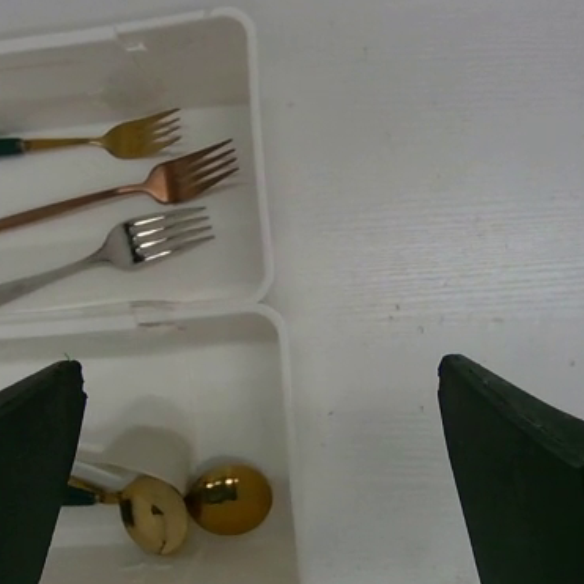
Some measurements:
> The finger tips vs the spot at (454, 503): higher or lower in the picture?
Higher
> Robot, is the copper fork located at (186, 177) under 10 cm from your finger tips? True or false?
False
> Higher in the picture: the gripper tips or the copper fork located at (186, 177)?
The copper fork located at (186, 177)
